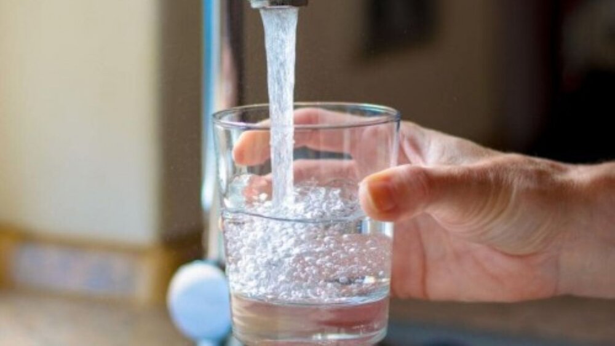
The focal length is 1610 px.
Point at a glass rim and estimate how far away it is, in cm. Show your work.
Location: (243, 125)
Endpoints: (214, 118), (400, 114)
Size in the image = sqrt((400 - 214)^2 + (118 - 114)^2) = 186 px
Real size ≈ 8.5 cm
Distance from the camera = focal length * real size / size in the image = 1610 * 8.5 / 186 = 73.6 cm
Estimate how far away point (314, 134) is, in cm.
72.5
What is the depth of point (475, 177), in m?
0.747
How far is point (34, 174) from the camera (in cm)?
84.1
